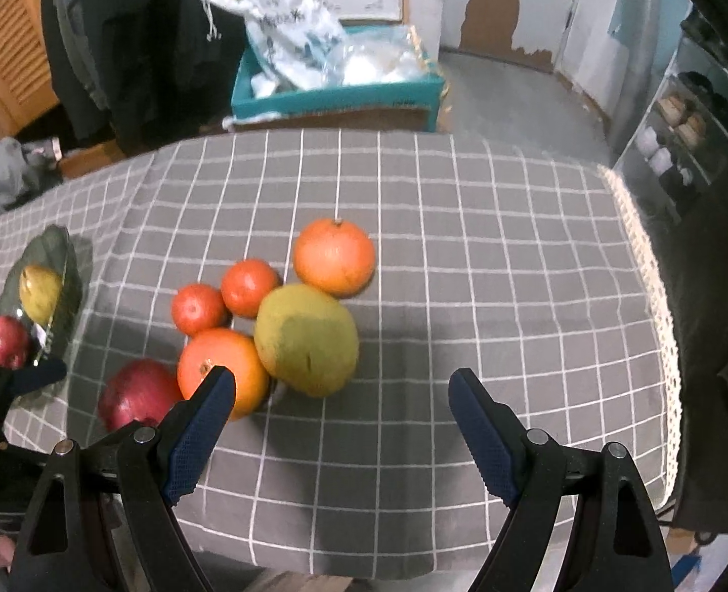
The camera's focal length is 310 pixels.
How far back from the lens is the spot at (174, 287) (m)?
0.247 metres

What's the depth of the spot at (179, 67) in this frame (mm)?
438 millimetres

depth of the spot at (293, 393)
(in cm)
22.1 centimetres

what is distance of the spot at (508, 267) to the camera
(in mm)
267 millimetres

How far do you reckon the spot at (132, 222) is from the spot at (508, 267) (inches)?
15.2 inches

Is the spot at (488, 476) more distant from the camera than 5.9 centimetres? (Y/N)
Y

